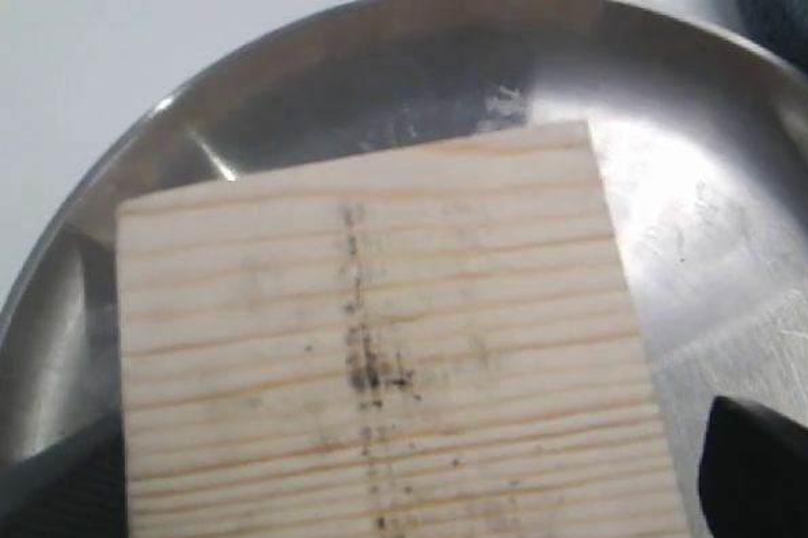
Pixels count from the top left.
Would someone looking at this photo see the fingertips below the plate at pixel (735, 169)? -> yes
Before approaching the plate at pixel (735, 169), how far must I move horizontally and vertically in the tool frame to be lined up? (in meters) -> right: 0.084m, up: 0.039m
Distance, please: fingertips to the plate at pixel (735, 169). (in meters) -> 0.128m
